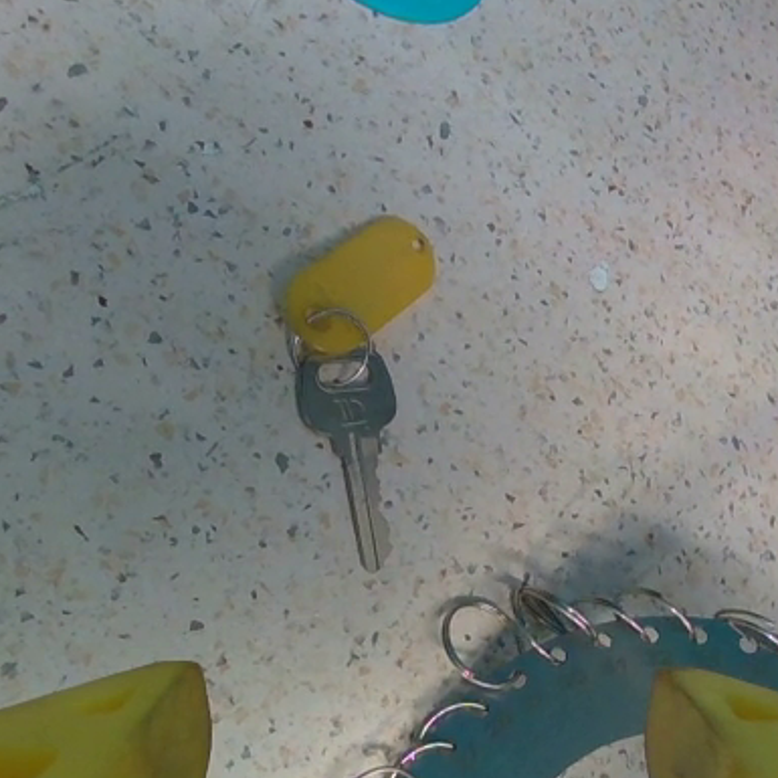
[INFO] camera depth of the keys located at column 344, row 395: 0.189m
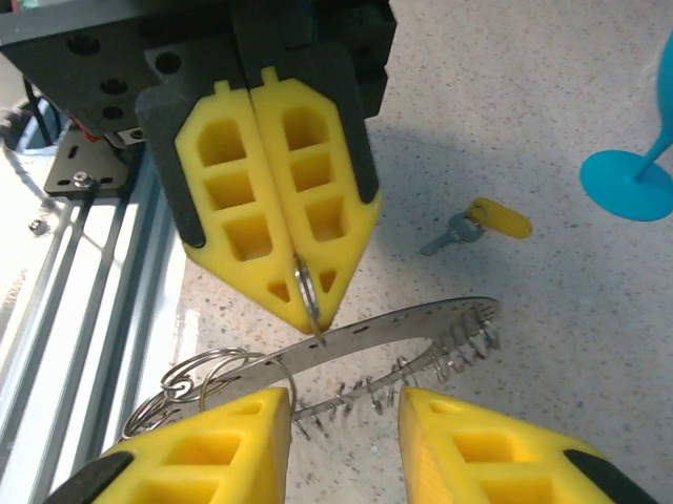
[INFO] camera depth of the key located at column 476, row 229: 0.313m
